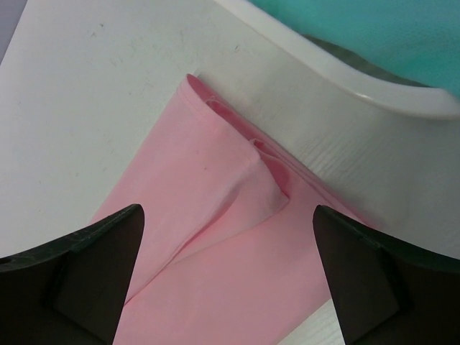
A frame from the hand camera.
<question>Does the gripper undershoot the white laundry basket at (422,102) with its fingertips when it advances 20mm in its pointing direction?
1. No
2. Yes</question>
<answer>1</answer>
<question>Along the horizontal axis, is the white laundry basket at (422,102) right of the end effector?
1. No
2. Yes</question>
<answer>2</answer>
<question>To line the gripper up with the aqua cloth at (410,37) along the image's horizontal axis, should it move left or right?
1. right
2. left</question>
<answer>1</answer>
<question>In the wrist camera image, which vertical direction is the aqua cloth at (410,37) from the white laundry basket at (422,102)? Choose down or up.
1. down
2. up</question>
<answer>2</answer>
